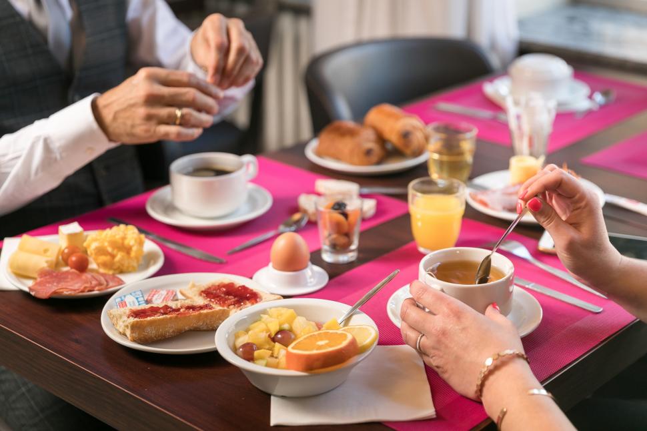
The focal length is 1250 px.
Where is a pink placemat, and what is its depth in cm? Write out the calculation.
Location: (233, 237)
Opposite edges: (33, 234), (406, 205)
Size in pixels = √((406 - 33)² + (234 - 205)²) = 374 px
Physical size ≈ 45.6 cm
Depth = focal length · physical size / size in pixels = 1250 · 45.6 / 374 = 152.4 cm
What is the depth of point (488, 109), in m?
1.970
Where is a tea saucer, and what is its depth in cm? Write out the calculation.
Location: (518, 313)
Opposite edges: (386, 304), (542, 313)
Size in pixels = √((542 - 386)² + (313 - 304)²) = 156 px
Physical size ≈ 15.9 cm
Depth = focal length · physical size / size in pixels = 1250 · 15.9 / 156 = 127.4 cm
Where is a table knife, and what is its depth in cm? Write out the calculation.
Location: (173, 243)
Opposite edges: (108, 218), (224, 262)
Size in pixels = √((224 - 108)² + (262 - 218)²) = 124 px
Physical size ≈ 14.2 cm
Depth = focal length · physical size / size in pixels = 1250 · 14.2 / 124 = 143.1 cm
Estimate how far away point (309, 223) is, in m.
1.523
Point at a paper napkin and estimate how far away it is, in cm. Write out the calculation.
Location: (365, 393)
Opposite edges: (269, 419), (425, 377)
Size in pixels = √((425 - 269)² + (419 - 377)²) = 162 px
Physical size ≈ 14.8 cm
Depth = focal length · physical size / size in pixels = 1250 · 14.8 / 162 = 114.2 cm
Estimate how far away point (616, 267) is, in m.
1.306
